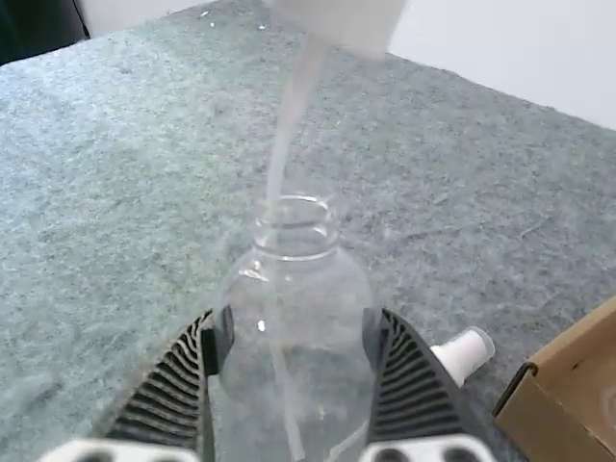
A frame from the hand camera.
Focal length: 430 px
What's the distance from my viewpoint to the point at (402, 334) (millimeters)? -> approximately 112mm
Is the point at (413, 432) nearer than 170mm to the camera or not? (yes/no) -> yes
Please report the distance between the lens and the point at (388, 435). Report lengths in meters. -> approximately 0.084m
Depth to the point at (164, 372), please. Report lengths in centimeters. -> approximately 9.7cm
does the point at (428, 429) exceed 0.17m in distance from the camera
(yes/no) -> no
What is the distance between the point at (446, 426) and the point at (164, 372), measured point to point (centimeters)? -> approximately 6.0cm
